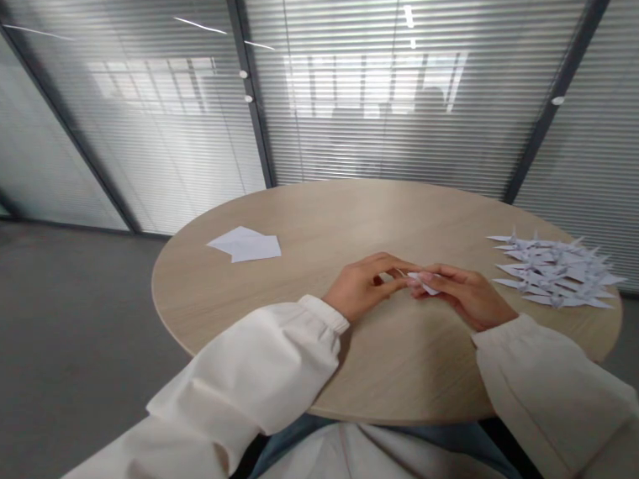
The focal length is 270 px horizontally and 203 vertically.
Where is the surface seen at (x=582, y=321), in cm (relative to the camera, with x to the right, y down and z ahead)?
(35.3, 14.7, 33.7)

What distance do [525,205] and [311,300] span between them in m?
1.145

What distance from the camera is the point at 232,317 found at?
0.392 meters

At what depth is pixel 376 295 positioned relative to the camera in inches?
12.08

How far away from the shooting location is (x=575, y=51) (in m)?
0.673

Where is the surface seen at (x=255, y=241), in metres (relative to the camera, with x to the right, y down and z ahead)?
(-0.127, 0.004, 0.560)

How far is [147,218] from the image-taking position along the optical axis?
2.177 meters

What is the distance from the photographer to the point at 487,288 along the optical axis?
28.7 cm

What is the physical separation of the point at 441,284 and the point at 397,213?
1.273ft

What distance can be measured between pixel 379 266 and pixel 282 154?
1.156m

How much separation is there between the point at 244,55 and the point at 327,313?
1.248 m

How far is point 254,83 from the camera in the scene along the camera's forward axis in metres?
1.038

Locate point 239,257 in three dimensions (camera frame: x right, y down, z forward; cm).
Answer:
(-14.2, 4.2, 51.4)

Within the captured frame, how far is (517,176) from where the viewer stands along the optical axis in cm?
99.4

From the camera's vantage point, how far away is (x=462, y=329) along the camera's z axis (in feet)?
1.098

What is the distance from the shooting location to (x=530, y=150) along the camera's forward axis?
91.5 centimetres
